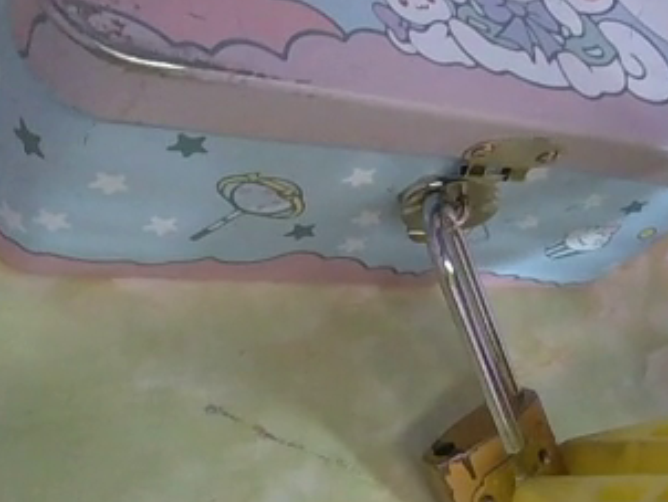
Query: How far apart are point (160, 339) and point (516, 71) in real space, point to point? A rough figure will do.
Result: 9 cm
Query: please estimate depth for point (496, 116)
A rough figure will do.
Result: 15 cm
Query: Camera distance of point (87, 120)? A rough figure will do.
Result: 14 cm
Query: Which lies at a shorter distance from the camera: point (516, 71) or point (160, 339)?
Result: point (516, 71)
